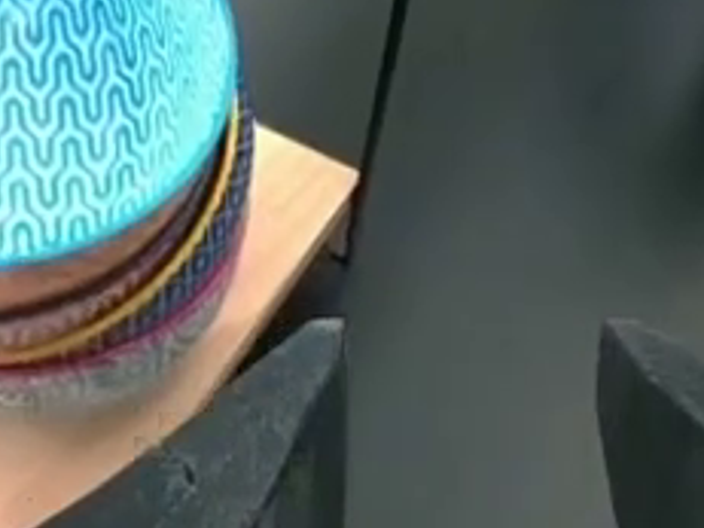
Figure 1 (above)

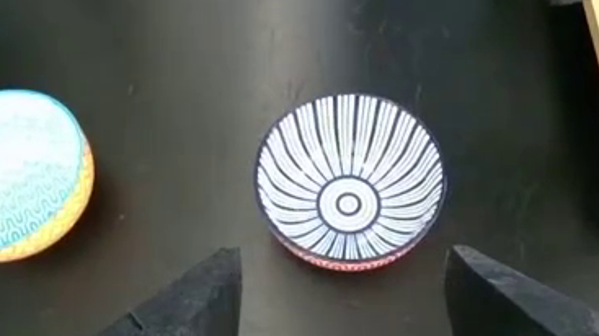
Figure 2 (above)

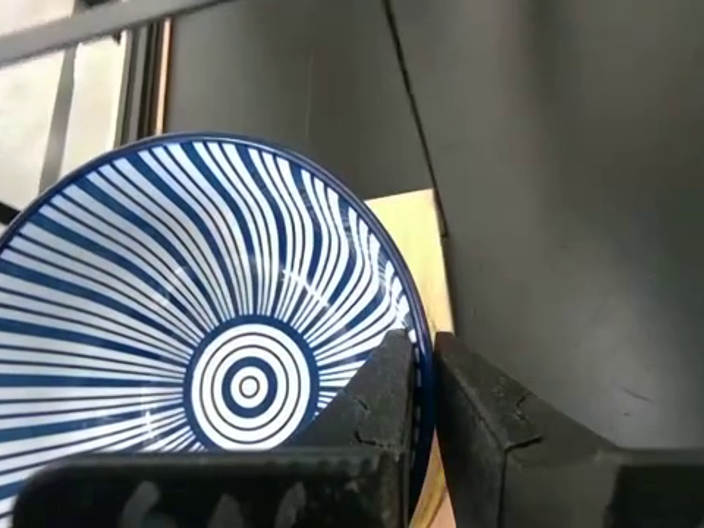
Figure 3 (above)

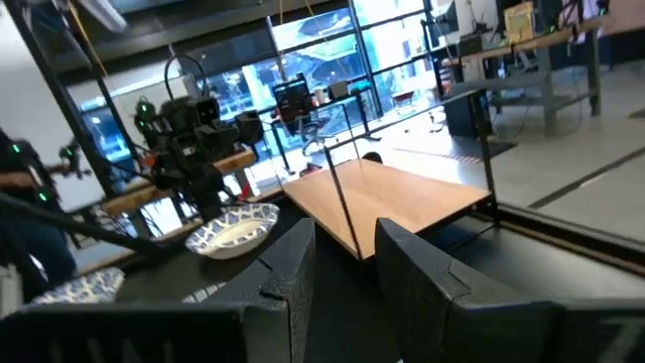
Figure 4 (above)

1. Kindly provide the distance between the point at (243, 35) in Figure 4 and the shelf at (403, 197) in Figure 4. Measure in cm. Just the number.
417.4
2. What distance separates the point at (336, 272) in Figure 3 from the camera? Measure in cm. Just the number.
14.0
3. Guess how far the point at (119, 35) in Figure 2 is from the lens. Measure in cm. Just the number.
46.8
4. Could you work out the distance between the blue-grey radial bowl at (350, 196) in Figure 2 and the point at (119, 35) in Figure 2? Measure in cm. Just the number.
25.3
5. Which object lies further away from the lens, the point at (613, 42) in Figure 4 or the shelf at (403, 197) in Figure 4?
point at (613, 42) in Figure 4
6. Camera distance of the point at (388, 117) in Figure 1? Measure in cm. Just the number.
45.9
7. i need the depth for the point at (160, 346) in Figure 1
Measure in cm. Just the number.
26.4
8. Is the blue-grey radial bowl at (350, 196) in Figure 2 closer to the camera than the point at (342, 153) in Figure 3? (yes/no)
No.
